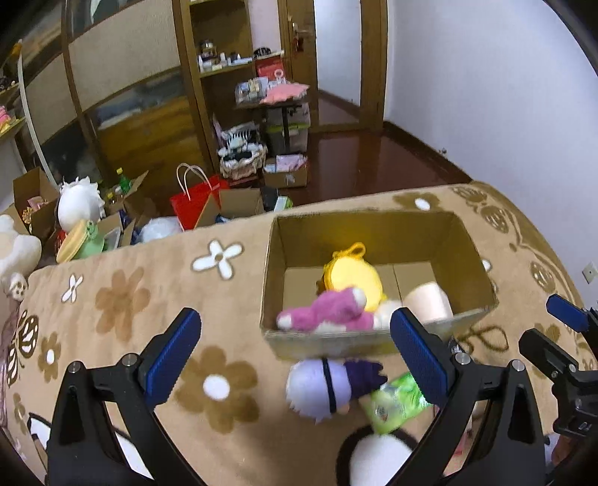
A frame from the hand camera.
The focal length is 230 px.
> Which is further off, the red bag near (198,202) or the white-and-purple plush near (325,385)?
the red bag
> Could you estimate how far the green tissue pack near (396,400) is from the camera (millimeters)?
about 188 millimetres
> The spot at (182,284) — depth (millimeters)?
about 349 millimetres
